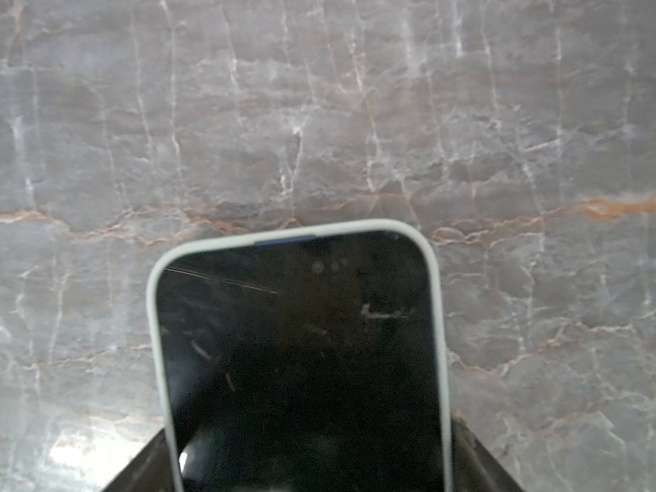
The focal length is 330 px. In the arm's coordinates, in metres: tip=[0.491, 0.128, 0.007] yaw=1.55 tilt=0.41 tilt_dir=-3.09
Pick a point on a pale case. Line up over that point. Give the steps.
Pale case: at (303, 364)
Spot straight below the gripper: (308, 447)
Gap right in the picture ≈ -0.002 m
Gap up in the picture ≈ 0.025 m
Picture right, in the arm's axes = (cos(yaw), sin(yaw)) = (cos(1.55), sin(1.55)) = (0.021, 1.000)
Picture up, in the arm's axes = (-sin(yaw), cos(yaw)) = (-1.000, 0.021)
Move = gap right · picture right + gap up · picture up = -0.002 · (0.021, 1.000) + 0.025 · (-1.000, 0.021) = (-0.025, -0.001) m
Goal = tip + move = (0.491, 0.128) + (-0.025, -0.001) = (0.466, 0.127) m
Length of the move = √((-0.025)² + (-0.001)²) = 0.025 m
Lined up to begin with (within 0.02 m)? 0.025 ≥ 0.02, so no
